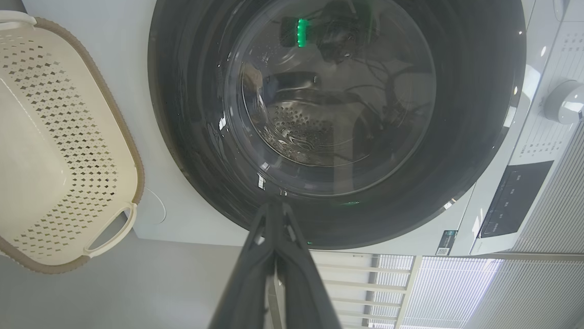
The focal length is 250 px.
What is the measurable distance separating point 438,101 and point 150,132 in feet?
1.40

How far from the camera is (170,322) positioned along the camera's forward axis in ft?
2.18

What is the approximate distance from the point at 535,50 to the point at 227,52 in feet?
1.19

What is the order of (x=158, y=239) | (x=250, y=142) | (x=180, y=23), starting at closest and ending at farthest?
(x=180, y=23) < (x=250, y=142) < (x=158, y=239)

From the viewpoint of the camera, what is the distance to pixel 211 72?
325 mm

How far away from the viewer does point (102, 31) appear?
0.33m

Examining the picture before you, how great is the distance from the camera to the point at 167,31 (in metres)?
0.29

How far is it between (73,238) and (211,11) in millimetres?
368

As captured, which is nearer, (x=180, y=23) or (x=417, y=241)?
(x=180, y=23)

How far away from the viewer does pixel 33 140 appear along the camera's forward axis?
14.32 inches

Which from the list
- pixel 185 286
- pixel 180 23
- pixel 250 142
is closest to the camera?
pixel 180 23

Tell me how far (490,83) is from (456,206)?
19.7 centimetres

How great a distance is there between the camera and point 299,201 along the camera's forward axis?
40.7 cm

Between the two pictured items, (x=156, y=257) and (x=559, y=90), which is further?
(x=156, y=257)

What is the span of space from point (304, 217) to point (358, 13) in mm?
293

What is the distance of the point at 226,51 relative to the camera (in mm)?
320

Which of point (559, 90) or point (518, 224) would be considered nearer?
point (559, 90)

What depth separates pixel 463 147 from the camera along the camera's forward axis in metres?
0.32

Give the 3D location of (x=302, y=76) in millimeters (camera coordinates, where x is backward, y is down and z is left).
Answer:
(-341, -120, -15)

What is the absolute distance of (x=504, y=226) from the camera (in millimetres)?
411

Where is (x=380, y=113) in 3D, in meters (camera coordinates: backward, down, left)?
(-0.343, -0.068, -0.120)

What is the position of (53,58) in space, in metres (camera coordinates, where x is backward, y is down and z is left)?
(-0.306, -0.141, 0.316)

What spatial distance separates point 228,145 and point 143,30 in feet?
0.63
